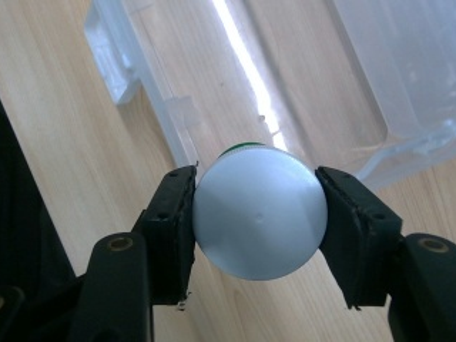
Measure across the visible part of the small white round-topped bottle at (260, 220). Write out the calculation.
True size ≈ 3.7 cm
Edge pixels: (260, 146), (260, 280)
Apparent size = 280 − 146 = 134 px
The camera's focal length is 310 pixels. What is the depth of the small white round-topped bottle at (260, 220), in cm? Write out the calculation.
Distance = focal length × true size / apparent size = 310 × 3.7 / 134 = 8.6 cm
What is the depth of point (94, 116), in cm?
29.0
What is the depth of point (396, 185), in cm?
28.8
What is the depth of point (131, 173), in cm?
29.0
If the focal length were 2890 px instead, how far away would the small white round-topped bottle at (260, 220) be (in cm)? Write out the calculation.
Distance = focal length × true size / apparent size = 2890 × 3.7 / 134 = 79.8 cm
